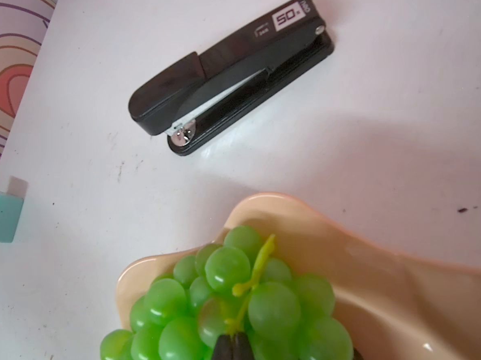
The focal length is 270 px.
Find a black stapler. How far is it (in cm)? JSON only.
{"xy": [212, 87], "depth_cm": 19.3}
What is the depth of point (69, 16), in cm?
42.0
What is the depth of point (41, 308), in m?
0.316
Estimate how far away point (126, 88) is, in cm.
31.2
